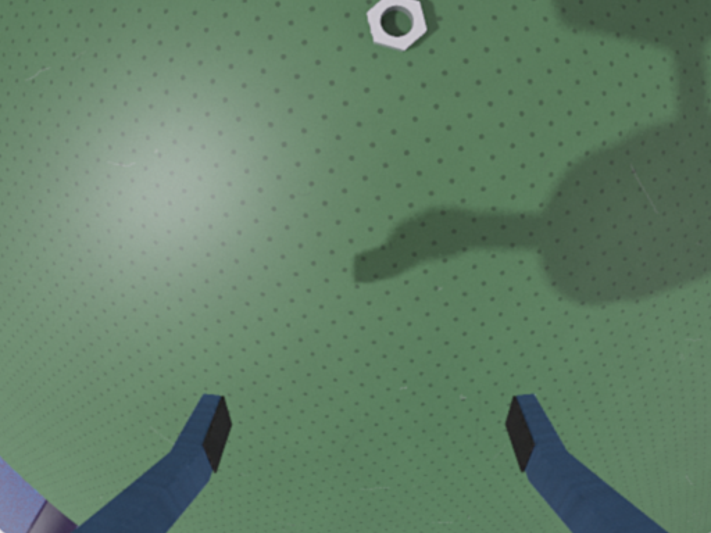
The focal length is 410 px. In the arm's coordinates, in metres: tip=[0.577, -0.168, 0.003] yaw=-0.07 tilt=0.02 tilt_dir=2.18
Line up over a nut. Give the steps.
Nut: pixel (397, 6)
Going straight down, the gripper lands at: (371, 299)
Offset right in the picture ≈ 0.008 m
Offset up in the picture ≈ 0.102 m
Picture right, in the arm's axes = (cos(yaw), sin(yaw)) = (cos(-0.07), sin(-0.07)) = (0.998, -0.070)
Picture up, in the arm's axes = (-sin(yaw), cos(yaw)) = (0.070, 0.998)
Move = offset right × picture right + offset up × picture up = 0.008 × (0.998, -0.070) + 0.102 × (0.070, 0.998) = (0.015, 0.101) m
New position = tip + move = (0.577, -0.168) + (0.015, 0.101) = (0.592, -0.067) m
Length of the move = √(0.015² + 0.101²) = 0.102 m
Lined up already (within 0.02 m)? 0.102 ≥ 0.02, so no
